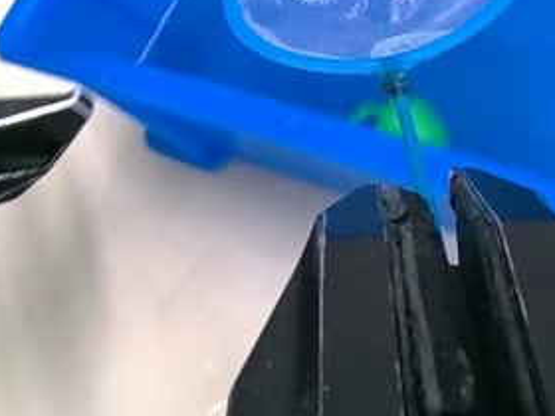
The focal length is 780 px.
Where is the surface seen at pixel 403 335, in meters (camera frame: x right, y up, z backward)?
(0.011, -0.011, -0.065)

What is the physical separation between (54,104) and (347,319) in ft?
0.39

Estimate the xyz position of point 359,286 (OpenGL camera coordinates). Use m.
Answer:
(0.007, -0.007, -0.069)

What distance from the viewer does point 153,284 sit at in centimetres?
27.2

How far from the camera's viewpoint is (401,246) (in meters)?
0.07

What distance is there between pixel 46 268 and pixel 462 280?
250mm

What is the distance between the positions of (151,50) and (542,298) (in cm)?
25.8

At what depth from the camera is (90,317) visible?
0.28 m

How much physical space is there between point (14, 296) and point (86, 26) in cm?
10.4

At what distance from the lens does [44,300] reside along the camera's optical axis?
29.7 centimetres

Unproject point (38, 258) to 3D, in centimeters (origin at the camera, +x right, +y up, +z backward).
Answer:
(-8.9, -1.8, -30.6)

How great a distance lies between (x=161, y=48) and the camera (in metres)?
0.30

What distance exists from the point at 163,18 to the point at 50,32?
0.159 ft

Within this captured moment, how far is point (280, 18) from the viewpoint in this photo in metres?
0.20

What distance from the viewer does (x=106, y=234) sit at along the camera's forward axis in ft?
0.95

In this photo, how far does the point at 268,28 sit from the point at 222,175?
0.09 metres

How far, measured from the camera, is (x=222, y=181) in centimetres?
27.4

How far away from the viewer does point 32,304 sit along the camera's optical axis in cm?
30.0
